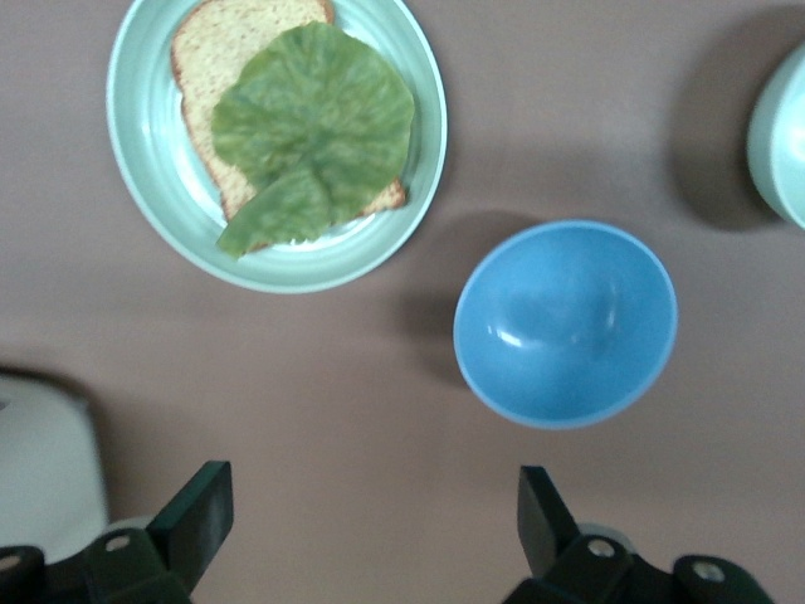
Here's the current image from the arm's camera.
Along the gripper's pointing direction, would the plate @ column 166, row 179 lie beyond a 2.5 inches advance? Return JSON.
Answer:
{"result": true}
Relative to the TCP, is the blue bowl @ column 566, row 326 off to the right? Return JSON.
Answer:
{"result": true}
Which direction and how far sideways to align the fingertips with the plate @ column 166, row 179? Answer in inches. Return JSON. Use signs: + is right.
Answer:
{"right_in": -5.6}
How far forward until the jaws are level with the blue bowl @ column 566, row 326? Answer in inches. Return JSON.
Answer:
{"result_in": 7.3}
